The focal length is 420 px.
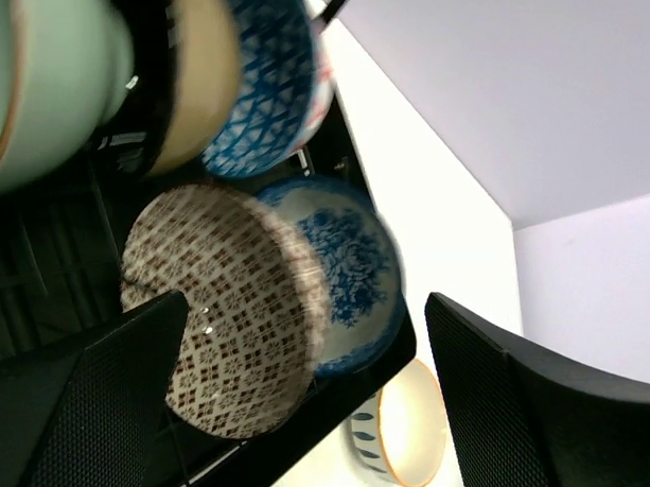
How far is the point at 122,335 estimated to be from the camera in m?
0.101

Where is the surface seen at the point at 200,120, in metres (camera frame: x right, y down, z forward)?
(-0.055, -0.054, 0.183)

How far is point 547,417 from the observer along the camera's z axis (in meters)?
0.068

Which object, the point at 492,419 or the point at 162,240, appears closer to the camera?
the point at 492,419

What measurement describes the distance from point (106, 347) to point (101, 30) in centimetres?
11.2

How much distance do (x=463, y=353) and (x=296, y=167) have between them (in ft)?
0.881

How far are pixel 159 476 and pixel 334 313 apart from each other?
13.3 centimetres

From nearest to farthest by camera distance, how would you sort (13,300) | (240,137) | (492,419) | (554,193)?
(492,419) → (13,300) → (240,137) → (554,193)

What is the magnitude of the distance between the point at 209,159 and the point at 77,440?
0.195 m

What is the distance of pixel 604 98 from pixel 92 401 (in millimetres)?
748

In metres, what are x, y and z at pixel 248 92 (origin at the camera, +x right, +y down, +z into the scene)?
(-0.042, -0.082, 0.227)

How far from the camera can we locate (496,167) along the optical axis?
2.528 ft

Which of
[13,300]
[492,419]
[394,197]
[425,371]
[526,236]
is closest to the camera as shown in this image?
[492,419]

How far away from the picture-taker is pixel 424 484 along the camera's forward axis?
36.4 centimetres

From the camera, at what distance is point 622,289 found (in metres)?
0.748

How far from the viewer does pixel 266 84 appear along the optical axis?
0.731 feet

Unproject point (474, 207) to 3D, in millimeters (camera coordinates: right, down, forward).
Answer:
(277, -67, 770)

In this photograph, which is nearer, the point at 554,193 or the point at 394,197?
the point at 394,197

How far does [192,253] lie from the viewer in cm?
17.9

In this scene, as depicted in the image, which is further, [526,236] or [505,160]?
[526,236]

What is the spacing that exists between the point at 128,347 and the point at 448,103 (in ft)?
2.148

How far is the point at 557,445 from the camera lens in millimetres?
66

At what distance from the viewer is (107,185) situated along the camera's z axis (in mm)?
243
